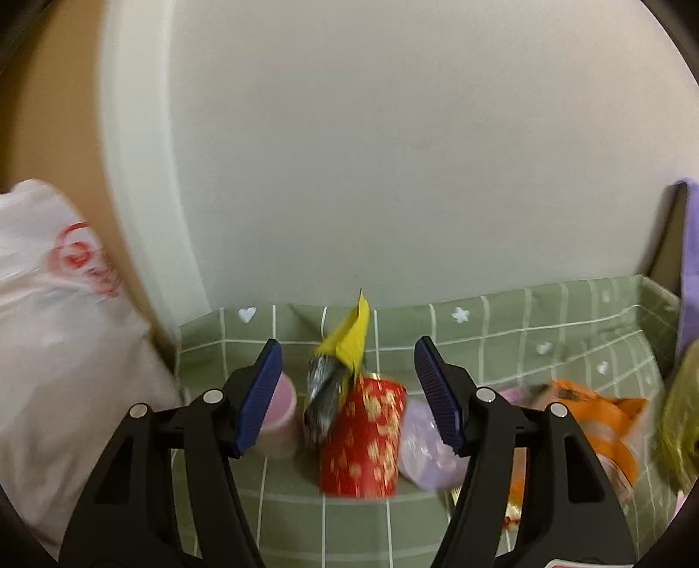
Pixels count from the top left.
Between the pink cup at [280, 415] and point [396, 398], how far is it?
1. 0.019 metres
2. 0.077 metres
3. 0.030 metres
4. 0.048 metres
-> 2. 0.077 metres
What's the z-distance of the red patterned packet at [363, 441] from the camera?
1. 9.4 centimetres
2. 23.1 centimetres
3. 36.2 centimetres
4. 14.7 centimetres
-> 4. 14.7 centimetres
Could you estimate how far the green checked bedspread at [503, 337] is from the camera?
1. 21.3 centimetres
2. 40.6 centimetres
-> 1. 21.3 centimetres
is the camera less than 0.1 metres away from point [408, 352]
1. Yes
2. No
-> 2. No
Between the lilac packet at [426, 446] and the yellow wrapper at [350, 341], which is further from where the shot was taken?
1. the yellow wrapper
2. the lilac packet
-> 2. the lilac packet
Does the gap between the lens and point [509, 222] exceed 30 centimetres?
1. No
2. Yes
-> 1. No
